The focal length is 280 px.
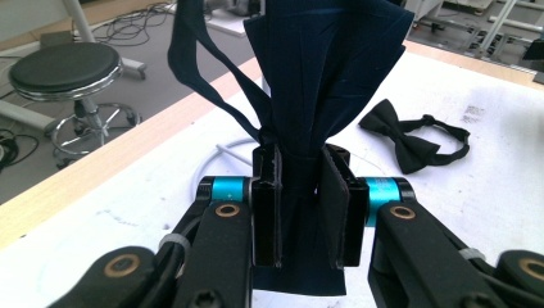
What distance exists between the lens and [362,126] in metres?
0.358

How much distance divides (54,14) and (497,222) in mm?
1909

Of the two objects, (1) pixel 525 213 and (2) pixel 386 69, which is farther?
(1) pixel 525 213

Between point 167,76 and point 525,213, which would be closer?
point 525,213

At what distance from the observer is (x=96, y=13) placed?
2073mm

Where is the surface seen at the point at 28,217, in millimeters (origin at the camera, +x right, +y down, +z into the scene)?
(-237, 62, 269)

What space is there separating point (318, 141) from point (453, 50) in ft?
7.963

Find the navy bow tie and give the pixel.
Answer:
(327, 63)

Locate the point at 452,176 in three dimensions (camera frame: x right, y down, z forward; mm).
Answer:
(201, 25, 309)

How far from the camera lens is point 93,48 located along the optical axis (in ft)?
3.145

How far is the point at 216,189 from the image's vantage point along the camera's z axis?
83 millimetres

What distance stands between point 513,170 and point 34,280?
0.485 m

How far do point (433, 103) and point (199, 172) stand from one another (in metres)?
0.349

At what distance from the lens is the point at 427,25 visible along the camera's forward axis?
89.43 inches

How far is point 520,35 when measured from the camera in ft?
7.225

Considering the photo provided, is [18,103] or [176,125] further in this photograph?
[18,103]

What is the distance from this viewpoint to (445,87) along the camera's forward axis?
0.443 m

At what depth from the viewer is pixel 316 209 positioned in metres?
0.097
